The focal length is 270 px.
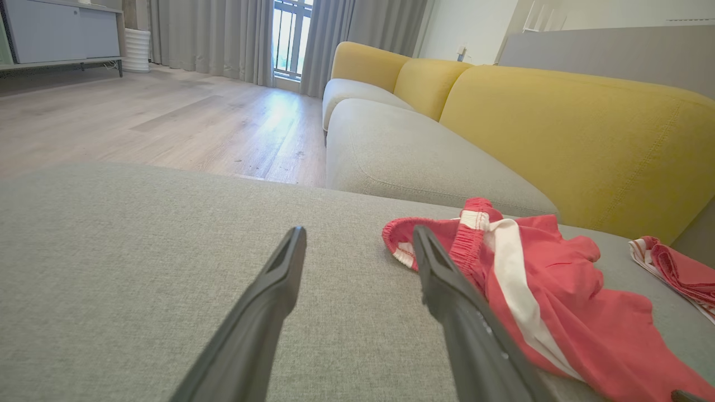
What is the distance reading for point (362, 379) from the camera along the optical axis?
15.7 cm

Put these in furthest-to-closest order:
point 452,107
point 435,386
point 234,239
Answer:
point 452,107
point 234,239
point 435,386

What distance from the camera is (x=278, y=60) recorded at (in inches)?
131.09

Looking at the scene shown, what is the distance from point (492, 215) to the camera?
23.9 centimetres

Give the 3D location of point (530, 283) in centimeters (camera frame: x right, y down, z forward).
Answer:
(12.3, 5.1, 19.2)

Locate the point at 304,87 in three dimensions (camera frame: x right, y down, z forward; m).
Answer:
(-0.648, -1.534, 3.322)

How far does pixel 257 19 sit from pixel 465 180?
336.0 centimetres

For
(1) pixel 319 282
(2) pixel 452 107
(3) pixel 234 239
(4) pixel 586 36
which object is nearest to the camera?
(1) pixel 319 282

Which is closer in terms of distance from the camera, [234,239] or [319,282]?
[319,282]

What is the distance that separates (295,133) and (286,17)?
7.141ft

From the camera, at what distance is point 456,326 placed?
73mm

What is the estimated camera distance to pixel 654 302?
0.295 meters

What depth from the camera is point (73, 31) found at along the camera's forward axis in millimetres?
1604

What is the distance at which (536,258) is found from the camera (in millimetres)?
263

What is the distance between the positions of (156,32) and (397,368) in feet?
13.118

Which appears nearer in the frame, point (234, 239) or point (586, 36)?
point (234, 239)

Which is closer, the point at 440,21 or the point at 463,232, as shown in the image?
the point at 463,232

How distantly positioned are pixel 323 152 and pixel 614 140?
1321 mm

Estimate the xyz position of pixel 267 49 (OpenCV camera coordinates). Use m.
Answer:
(-1.026, -1.861, 3.078)

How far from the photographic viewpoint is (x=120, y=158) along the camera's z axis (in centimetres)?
104.3

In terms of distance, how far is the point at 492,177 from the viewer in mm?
677

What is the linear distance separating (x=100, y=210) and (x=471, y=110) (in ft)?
4.472

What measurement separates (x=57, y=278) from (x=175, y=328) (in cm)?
9.4
